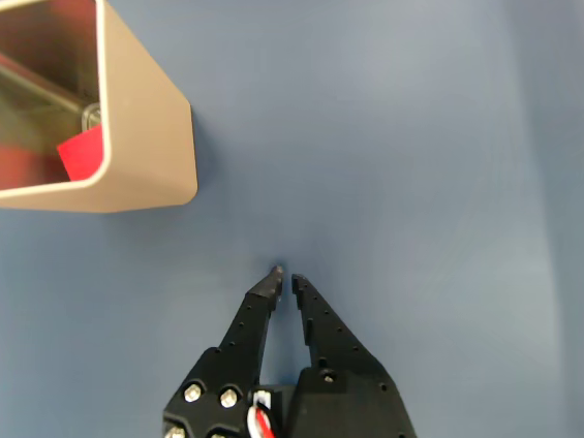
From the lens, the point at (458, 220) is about 17 cm away.
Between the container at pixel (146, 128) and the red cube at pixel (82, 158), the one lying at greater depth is the red cube.
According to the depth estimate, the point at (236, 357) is 9 cm from the camera.
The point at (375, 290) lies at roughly 17 cm from the camera.
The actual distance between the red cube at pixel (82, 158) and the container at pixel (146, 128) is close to 6 cm.
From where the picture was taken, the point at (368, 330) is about 16 cm away.
